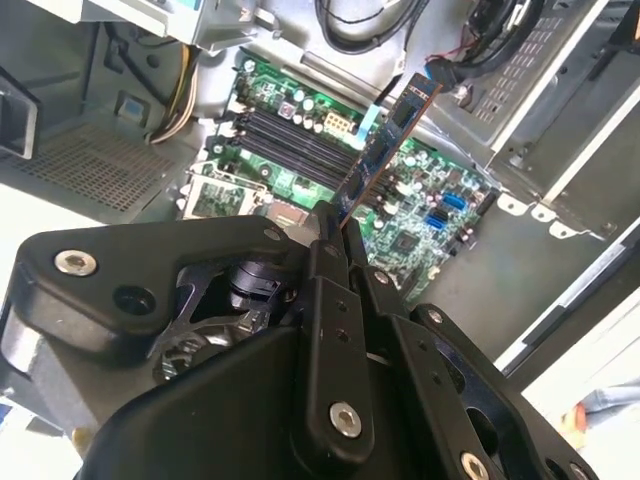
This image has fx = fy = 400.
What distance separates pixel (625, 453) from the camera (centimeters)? 91.9 centimeters.
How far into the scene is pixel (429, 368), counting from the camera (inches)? 3.3 inches.
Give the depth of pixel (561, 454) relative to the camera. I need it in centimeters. 8.1 centimeters.
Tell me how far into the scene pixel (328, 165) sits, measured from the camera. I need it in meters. 0.336 meters.
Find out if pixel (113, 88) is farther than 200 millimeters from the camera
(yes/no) Yes.
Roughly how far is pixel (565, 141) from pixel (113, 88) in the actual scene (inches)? 14.4 inches.
